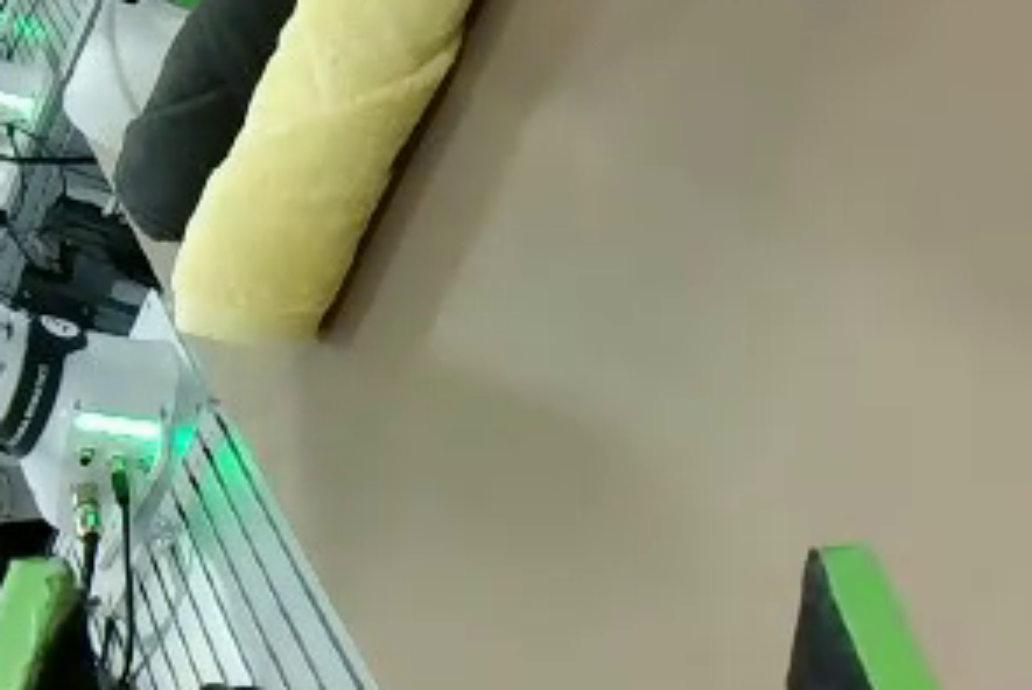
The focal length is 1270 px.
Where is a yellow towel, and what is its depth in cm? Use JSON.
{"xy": [369, 47], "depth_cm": 55.3}
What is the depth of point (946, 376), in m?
0.319
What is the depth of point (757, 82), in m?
0.415
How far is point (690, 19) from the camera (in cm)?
45.1
